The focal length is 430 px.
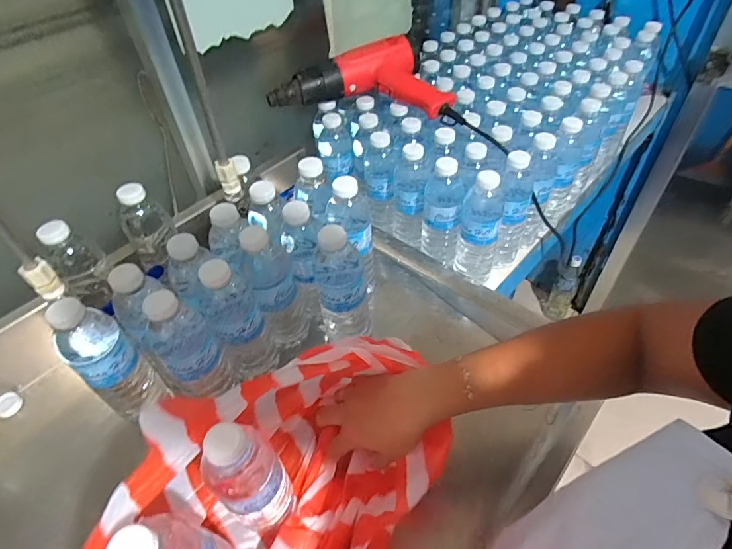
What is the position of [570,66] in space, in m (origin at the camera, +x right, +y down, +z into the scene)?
(0.392, -0.400, 0.834)

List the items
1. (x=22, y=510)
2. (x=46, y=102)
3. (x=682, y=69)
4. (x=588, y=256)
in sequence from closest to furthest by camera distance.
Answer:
1. (x=22, y=510)
2. (x=46, y=102)
3. (x=682, y=69)
4. (x=588, y=256)

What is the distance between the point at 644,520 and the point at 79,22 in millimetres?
911

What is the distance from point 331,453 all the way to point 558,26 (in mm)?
977

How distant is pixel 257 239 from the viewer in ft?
1.590

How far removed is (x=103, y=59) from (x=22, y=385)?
1.701 feet

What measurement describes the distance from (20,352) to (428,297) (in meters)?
0.575

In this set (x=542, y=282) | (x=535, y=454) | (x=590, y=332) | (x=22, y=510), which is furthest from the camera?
(x=542, y=282)

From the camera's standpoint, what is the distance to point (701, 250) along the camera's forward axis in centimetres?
185.5

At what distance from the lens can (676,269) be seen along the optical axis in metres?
1.882

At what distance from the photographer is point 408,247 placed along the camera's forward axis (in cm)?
73.5

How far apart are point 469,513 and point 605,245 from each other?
1.262m

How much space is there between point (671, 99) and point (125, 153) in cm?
125.2

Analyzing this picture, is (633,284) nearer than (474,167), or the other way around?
(474,167)

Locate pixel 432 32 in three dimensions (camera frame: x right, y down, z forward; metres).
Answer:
(0.159, -0.579, 1.038)

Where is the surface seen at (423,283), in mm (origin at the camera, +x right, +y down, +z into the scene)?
(90, 14, 683)

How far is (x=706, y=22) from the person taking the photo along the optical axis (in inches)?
37.77

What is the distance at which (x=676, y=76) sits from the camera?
106.4 centimetres

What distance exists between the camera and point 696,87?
3.282 ft

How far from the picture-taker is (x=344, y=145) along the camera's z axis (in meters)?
0.761

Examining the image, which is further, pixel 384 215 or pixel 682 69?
pixel 682 69

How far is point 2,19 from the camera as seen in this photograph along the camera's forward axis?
0.624 m

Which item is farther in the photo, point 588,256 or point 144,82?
point 588,256
